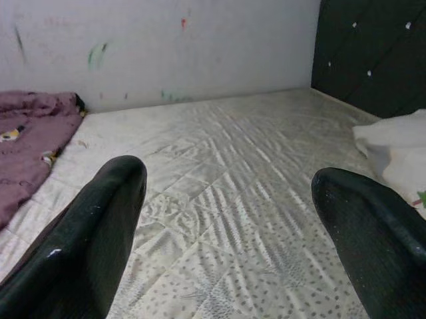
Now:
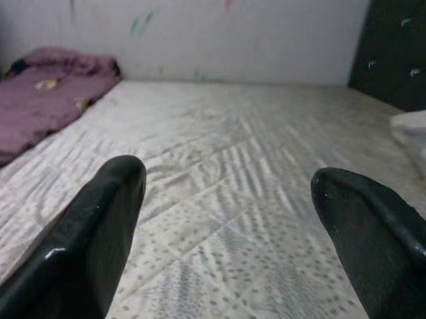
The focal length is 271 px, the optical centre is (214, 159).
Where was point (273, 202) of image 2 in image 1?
[252, 255]
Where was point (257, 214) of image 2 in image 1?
[239, 273]
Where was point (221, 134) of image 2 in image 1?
[196, 173]
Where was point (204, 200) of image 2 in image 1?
[188, 265]
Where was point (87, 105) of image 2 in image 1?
[56, 155]
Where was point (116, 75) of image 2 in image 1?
[80, 110]
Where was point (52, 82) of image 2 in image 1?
[13, 133]
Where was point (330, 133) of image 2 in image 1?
[299, 152]
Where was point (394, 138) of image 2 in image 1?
[358, 149]
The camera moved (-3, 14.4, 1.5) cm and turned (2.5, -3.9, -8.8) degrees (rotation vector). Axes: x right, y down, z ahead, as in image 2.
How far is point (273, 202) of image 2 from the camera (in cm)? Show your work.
In image 1: (252, 255)
Lens distortion: small
Corrected for the turn = (252, 255) rotated by (-2.5, 3.9, 8.8) degrees = (255, 276)
Parallax in y = 276 - 202 = 74 px
Pixels from centre = 276 - 159 = 117 px
Depth = (focal length * move down - pixels from centre * move ahead) / parallax = (271 * 14.4 - 117 * 1.5) / 74 = (3902.4 - 175.5) / 74 = 3726.9 / 74 = 50.4 cm
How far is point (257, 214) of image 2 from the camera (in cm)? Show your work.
In image 1: (239, 273)
Lens distortion: small
Corrected for the turn = (239, 273) rotated by (-2.5, 3.9, 8.8) degrees = (239, 292)
Parallax in y = 292 - 214 = 78 px
Pixels from centre = 292 - 159 = 133 px
Depth = (focal length * move down - pixels from centre * move ahead) / parallax = (271 * 14.4 - 133 * 1.5) / 78 = (3902.4 - 199.5) / 78 = 3702.9 / 78 = 47.5 cm
